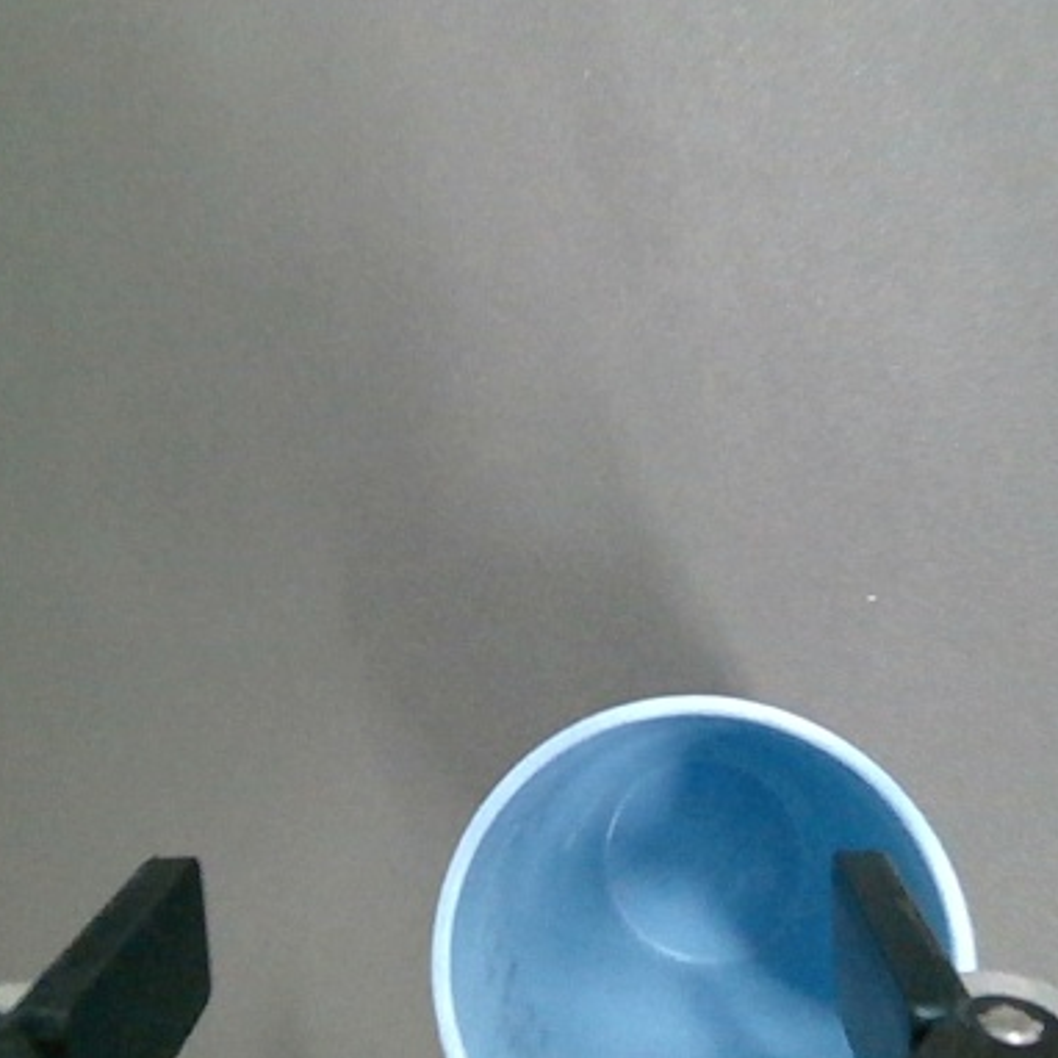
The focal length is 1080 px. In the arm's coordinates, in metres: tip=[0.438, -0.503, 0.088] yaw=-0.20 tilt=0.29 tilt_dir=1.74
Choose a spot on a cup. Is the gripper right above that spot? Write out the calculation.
Cup: at (702, 943)
Spot straight below the gripper: (585, 855)
Gap right in the image ≈ 0.026 m
Gap up in the image ≈ -0.021 m
Image right, in the arm's axes = (cos(yaw), sin(yaw)) = (cos(-0.20), sin(-0.20)) = (0.980, -0.199)
Image up, in the arm's axes = (-sin(yaw), cos(yaw)) = (0.199, 0.980)
Move = gap right × image right + gap up × image up = 0.026 × (0.980, -0.199) + (-0.021) × (0.199, 0.980) = (0.021, -0.026) m
Target = tip + move = (0.438, -0.503) + (0.021, -0.026) = (0.459, -0.529) m
Distance to move = √(0.021² + (-0.026)²) = 0.033 m
Lined up (within 0.02 m)? 0.033 ≥ 0.02, so no
